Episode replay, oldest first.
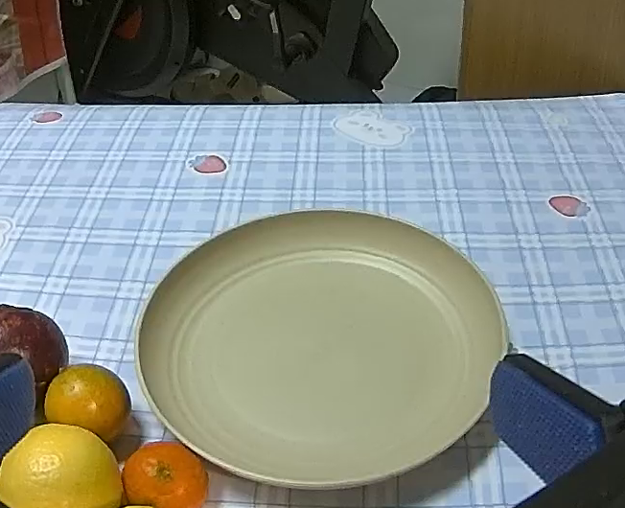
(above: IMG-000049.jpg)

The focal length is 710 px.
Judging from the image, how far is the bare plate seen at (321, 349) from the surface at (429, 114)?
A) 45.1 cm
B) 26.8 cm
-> B
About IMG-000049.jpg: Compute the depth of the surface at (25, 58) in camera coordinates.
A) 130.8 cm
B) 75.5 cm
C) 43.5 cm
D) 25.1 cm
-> A
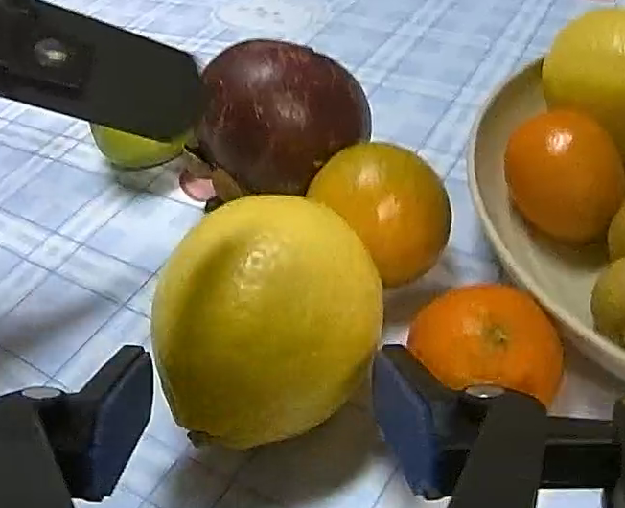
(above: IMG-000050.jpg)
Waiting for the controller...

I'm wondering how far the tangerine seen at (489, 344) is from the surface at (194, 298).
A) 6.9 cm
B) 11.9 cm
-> A
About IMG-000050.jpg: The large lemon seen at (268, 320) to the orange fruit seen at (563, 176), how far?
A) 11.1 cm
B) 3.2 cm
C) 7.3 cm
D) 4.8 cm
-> A
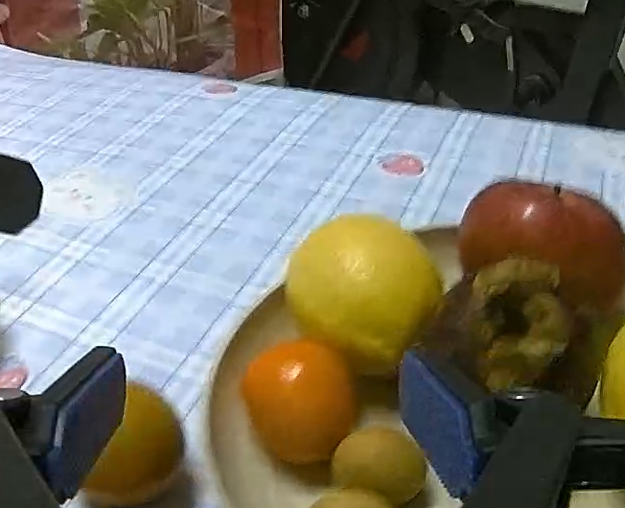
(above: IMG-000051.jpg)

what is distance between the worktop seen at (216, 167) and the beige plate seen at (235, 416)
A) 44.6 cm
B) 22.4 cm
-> B
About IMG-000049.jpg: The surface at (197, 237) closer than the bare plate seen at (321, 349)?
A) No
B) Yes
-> A
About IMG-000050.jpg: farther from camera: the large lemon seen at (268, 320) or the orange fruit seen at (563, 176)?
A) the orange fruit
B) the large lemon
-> A
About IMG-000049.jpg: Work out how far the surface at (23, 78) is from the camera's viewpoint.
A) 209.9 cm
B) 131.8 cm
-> B
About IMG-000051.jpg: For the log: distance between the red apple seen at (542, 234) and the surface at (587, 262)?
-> 1.9 cm
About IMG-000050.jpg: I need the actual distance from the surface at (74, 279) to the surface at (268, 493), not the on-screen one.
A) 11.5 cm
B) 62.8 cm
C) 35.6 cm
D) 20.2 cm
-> A
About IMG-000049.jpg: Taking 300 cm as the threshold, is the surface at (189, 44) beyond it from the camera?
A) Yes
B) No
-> B
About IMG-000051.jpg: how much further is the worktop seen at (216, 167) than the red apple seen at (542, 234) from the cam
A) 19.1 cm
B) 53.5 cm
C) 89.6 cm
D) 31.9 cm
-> A
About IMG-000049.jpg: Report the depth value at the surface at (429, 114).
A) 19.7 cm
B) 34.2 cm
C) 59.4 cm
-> C
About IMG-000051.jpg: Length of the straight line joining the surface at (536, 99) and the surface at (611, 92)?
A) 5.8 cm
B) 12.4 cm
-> B
